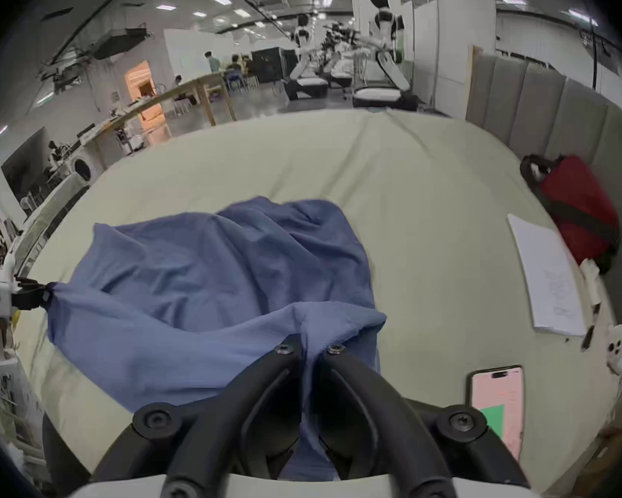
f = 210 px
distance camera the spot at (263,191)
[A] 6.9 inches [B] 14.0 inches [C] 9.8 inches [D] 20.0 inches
B
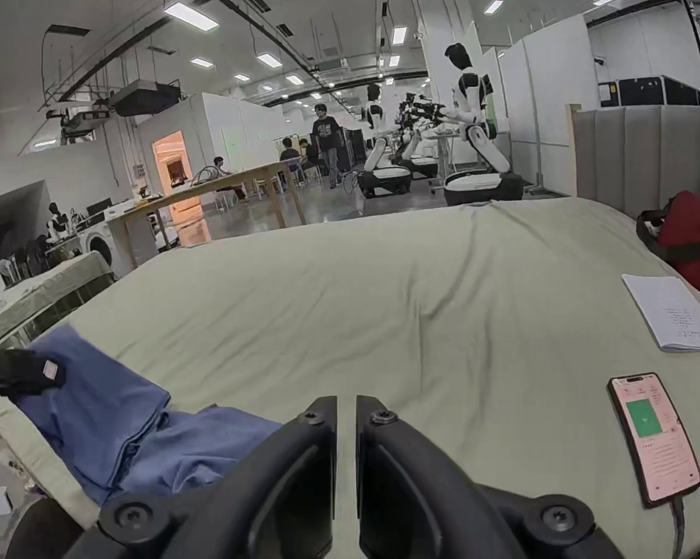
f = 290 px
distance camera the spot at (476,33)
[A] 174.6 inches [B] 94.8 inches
B
